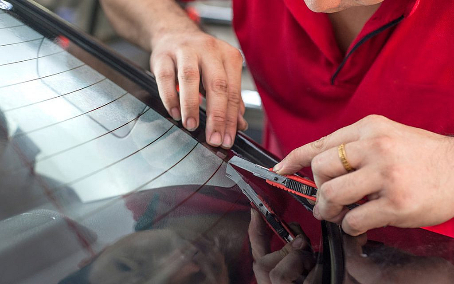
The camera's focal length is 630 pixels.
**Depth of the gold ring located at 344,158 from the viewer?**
roughly 446 millimetres

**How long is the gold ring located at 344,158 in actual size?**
roughly 20 millimetres

